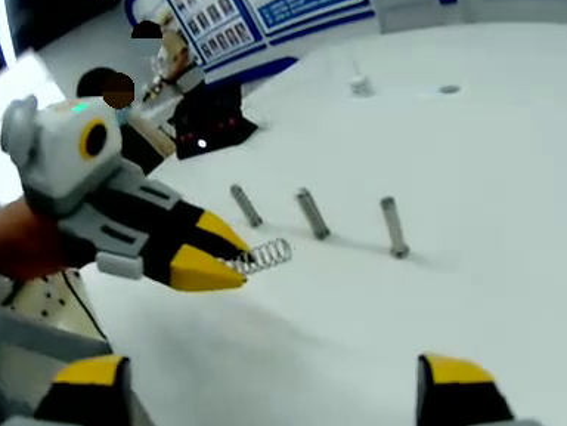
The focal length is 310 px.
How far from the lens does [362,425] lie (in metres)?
0.156

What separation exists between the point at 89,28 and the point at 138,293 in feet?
15.660

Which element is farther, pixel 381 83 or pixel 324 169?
pixel 381 83

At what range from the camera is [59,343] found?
0.267 metres

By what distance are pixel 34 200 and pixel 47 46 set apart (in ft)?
15.462

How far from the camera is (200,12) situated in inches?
111.43

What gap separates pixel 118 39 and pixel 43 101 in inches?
56.78

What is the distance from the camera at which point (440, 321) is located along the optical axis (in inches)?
7.35

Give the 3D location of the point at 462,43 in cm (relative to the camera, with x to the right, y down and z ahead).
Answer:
(45.2, -42.2, 59.6)

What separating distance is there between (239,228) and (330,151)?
171 mm

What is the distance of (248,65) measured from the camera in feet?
10.114

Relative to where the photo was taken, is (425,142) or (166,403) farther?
(425,142)

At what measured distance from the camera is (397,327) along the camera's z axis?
0.656ft

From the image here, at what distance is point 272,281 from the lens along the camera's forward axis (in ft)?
0.953

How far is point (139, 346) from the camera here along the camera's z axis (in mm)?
292

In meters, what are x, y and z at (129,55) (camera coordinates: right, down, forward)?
(-2.268, -2.337, 3.752)

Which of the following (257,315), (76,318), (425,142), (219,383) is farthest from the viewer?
(76,318)

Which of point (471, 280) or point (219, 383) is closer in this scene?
point (471, 280)

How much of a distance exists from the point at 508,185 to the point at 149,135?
45.07 inches

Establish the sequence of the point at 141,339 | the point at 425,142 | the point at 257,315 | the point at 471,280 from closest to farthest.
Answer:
the point at 471,280 → the point at 257,315 → the point at 141,339 → the point at 425,142

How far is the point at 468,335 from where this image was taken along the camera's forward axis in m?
0.169

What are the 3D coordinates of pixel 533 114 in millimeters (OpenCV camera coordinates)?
(329, -128, 293)

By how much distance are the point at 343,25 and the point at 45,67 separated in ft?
12.593
